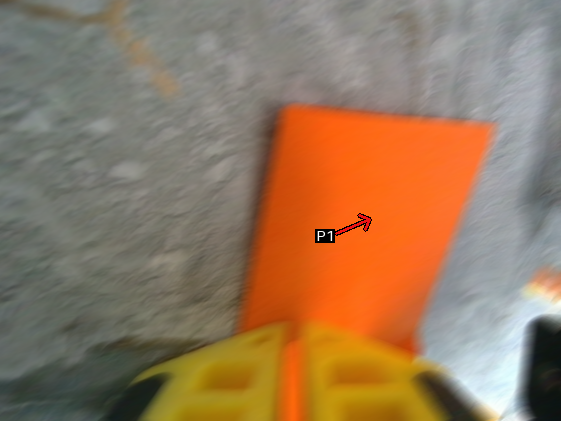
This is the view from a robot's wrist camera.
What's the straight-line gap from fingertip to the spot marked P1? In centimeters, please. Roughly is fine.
Something like 4 cm.
